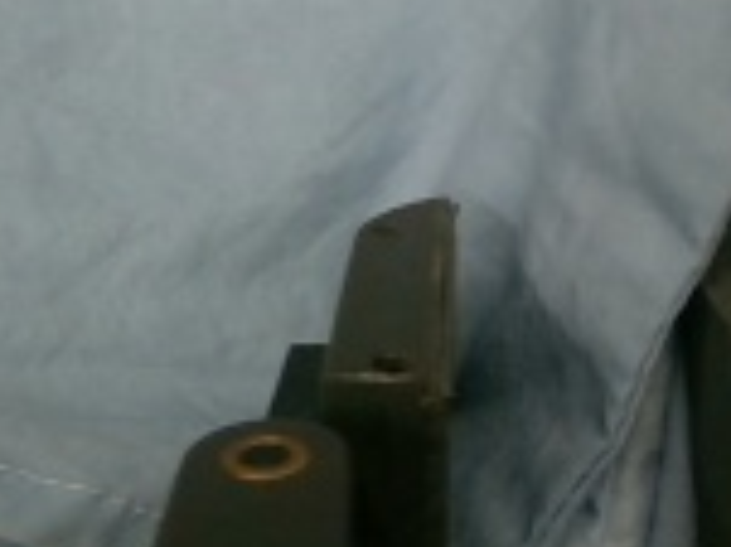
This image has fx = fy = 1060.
> How do the point at <370, 409> and the point at <278, 254> compare, which is closer to the camera?
point at <370, 409>
> Estimate the camera's range to the point at <617, 525>. I need it in mm. Digits only.
81
> The point at <79, 384> is how far from the camera (mm)? Digits only.
104
> please estimate depth for the point at <65, 220>
I need it in mm. Digits only.
117
> Along the viewing direction, how far away is the point at <244, 89> (mm)? Digits only.
123
> the camera and the point at <394, 433> less than 30 mm apart?
no
